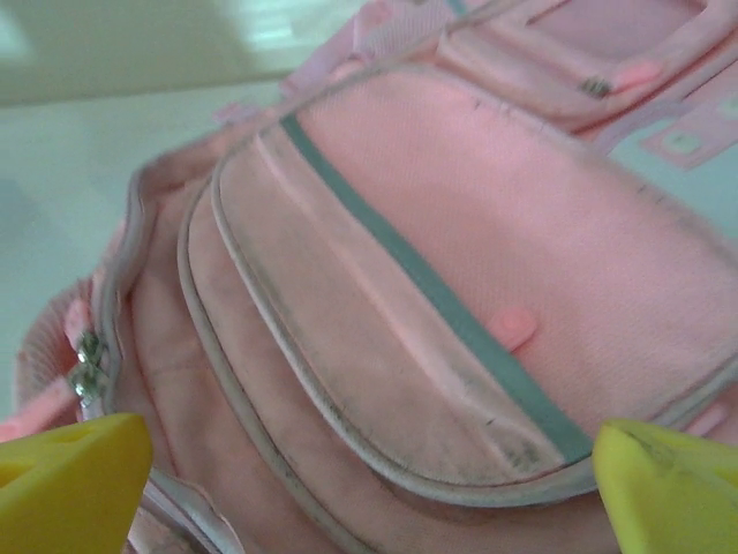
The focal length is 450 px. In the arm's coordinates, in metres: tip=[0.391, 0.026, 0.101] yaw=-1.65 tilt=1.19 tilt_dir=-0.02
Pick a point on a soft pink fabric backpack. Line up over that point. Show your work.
Soft pink fabric backpack: at (377, 302)
Spot straight below the gripper: (399, 509)
Offset right in the picture ~ -0.003 m
Offset up in the picture ~ 0.064 m
Picture right, in the arm's axes = (cos(yaw), sin(yaw)) = (cos(-1.65), sin(-1.65)) = (-0.079, -0.997)
Picture up, in the arm's axes = (-sin(yaw), cos(yaw)) = (0.997, -0.079)
Move = offset right * picture right + offset up * picture up = -0.003 * (-0.079, -0.997) + 0.064 * (0.997, -0.079) = (0.064, -0.002) m
Target = tip + move = (0.391, 0.026) + (0.064, -0.002) = (0.455, 0.024) m
Length of the move = sqrt(0.064**2 + (-0.002)**2) = 0.064 m
Already lined up (within 0.02 m)? 0.064 >= 0.02, so no
